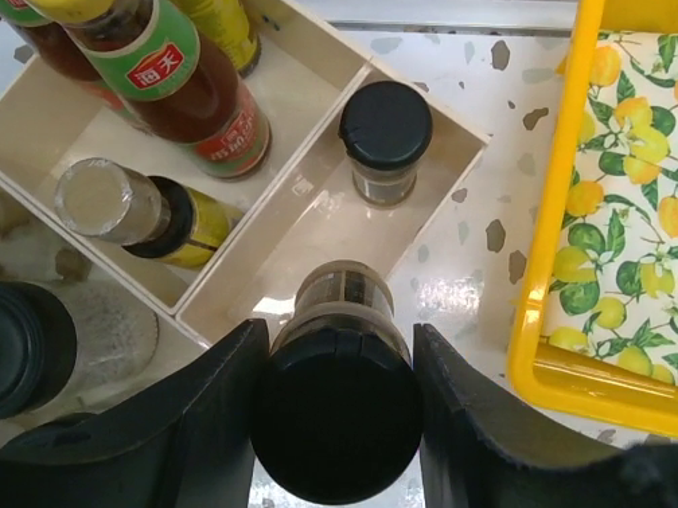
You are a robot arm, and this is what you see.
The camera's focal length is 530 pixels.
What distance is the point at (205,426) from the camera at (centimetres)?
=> The camera is 9.0 cm from the point at (205,426).
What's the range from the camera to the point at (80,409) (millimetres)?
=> That's 329 mm.
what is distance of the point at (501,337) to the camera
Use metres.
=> Close to 0.320 m.
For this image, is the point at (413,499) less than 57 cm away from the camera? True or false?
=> true
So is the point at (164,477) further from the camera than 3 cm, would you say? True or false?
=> true
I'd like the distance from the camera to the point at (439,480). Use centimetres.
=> Roughly 9.7 cm.
